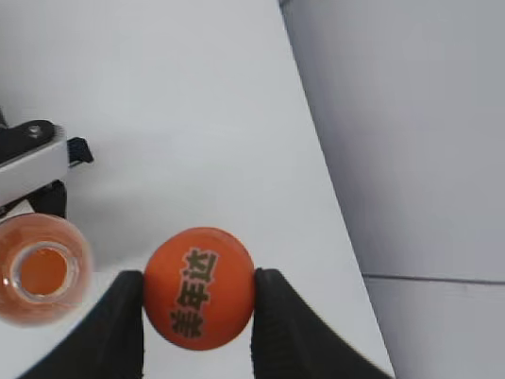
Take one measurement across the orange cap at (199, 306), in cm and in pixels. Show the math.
Actual size: about 3.1 cm
Edges: (199, 227), (199, 351)
Size in the image = 351 - 227 = 124 px
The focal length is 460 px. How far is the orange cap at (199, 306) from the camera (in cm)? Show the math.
Distance = focal length * actual size / size in the image = 460 * 3.1 / 124 = 11.5 cm
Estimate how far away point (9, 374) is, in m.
0.404
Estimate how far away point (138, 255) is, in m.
0.454
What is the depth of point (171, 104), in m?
0.481
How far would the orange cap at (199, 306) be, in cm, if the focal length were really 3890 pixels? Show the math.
Distance = focal length * actual size / size in the image = 3890 * 3.1 / 124 = 97.2 cm
